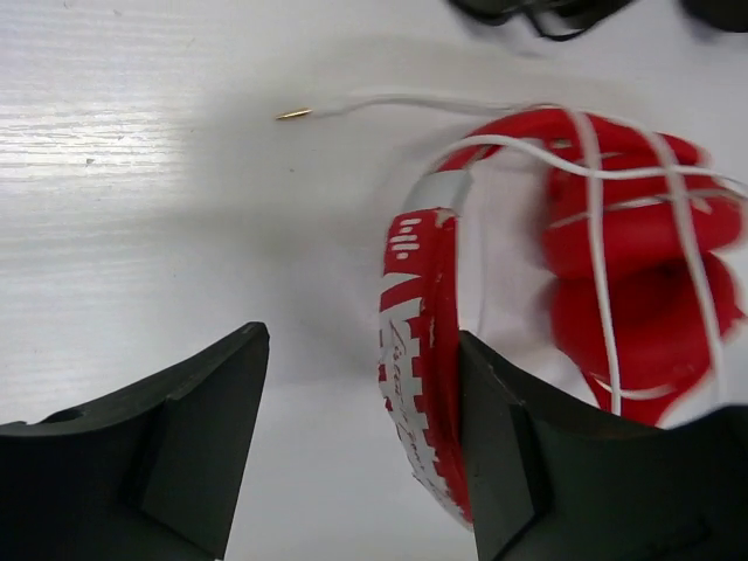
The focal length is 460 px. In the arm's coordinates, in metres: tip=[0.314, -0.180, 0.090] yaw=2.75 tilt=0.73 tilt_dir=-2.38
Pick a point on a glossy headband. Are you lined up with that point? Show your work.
Glossy headband: at (415, 351)
Where the gripper would land if lowered vertically: (310, 288)
Gap right in the picture ≈ 0.011 m
Gap up in the picture ≈ 0.002 m
Picture right, in the arm's axes = (cos(yaw), sin(yaw)) = (cos(2.75), sin(2.75)) = (-0.924, 0.382)
Picture up, in the arm's axes = (-sin(yaw), cos(yaw)) = (-0.382, -0.924)
Move = gap right · picture right + gap up · picture up = 0.011 · (-0.924, 0.382) + 0.002 · (-0.382, -0.924) = (-0.011, 0.002) m
Goal = tip + move = (0.314, -0.180) + (-0.011, 0.002) = (0.303, -0.178) m
Distance to move = √((-0.011)² + 0.002²) = 0.011 m
Lined up (within 0.02 m)? 0.011 < 0.02, so yes
